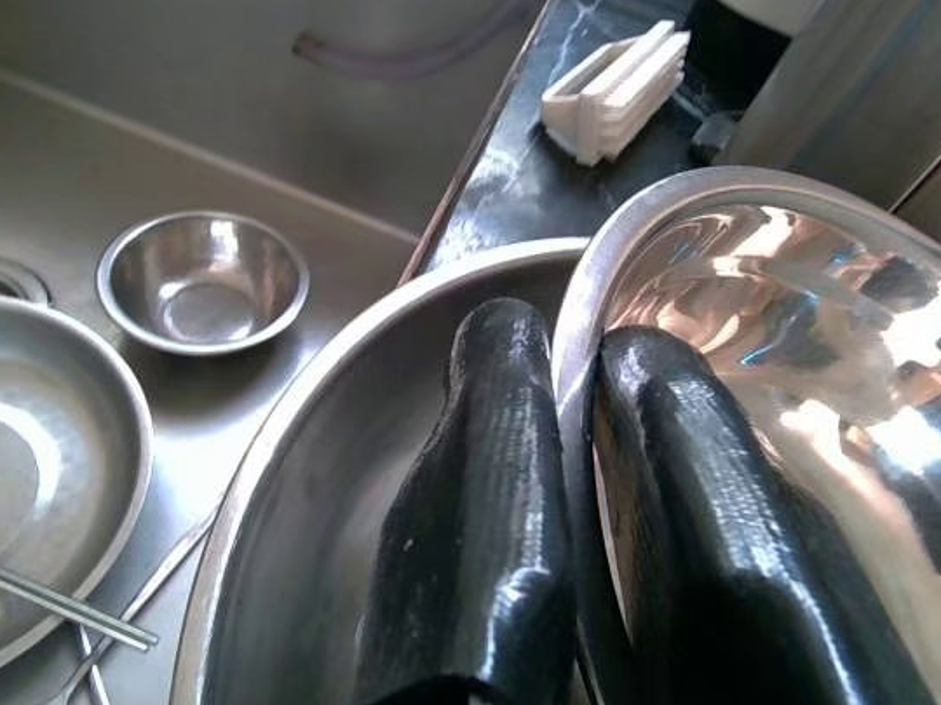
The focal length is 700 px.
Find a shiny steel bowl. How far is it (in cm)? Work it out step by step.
Location: (196, 282)
Edge pixels: (98, 282), (307, 282)
Apparent span = 307 - 98 = 209 px
Actual span ≈ 12.1 cm
Depth = focal length × actual span / apparent span = 700 × 12.1 / 209 = 40.5 cm
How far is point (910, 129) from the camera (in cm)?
19.6
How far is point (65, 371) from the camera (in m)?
0.364
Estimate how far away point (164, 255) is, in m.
0.445
